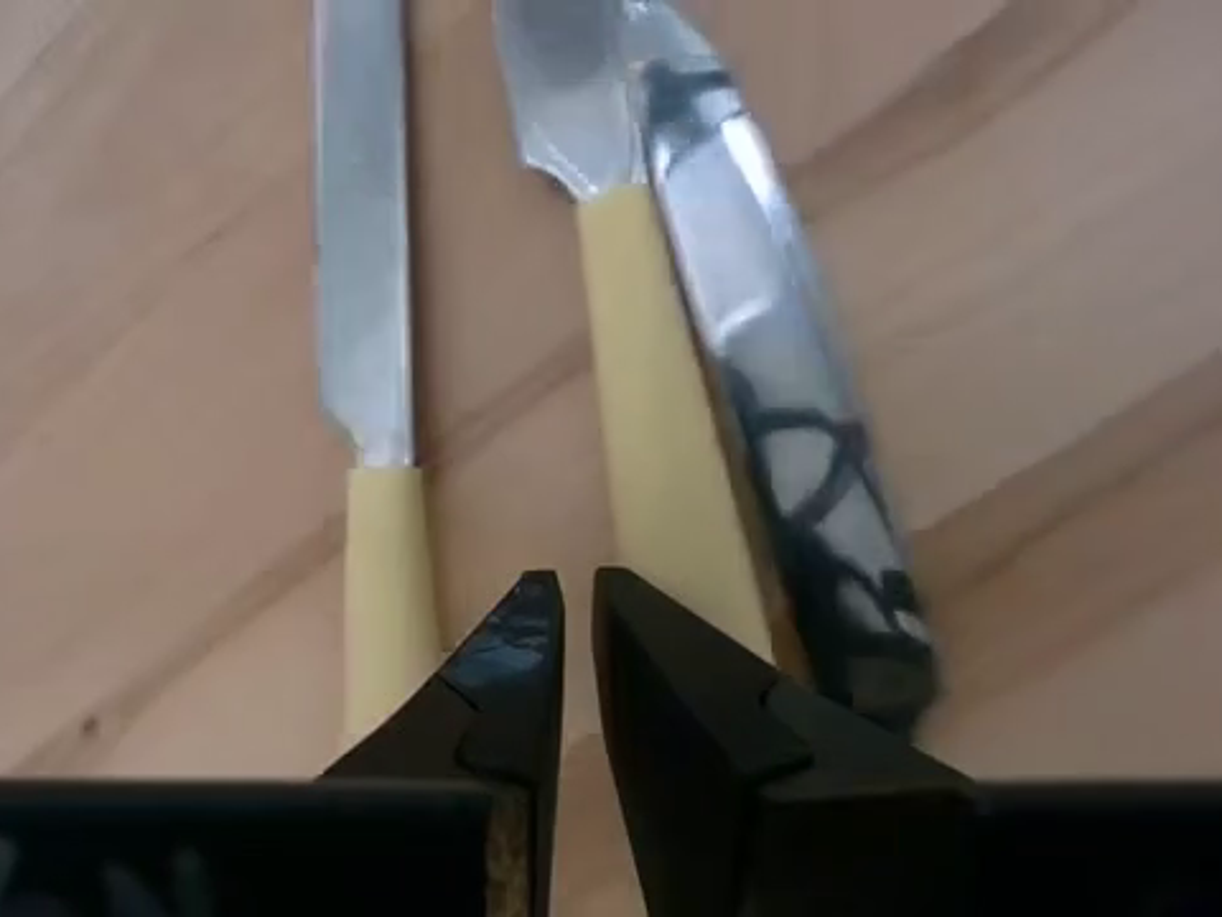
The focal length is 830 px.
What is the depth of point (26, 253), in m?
0.141
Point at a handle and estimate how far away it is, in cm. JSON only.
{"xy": [681, 536], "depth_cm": 10.8}
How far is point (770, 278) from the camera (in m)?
0.106
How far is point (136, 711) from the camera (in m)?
0.142
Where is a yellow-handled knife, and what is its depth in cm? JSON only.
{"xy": [365, 296], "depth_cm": 12.0}
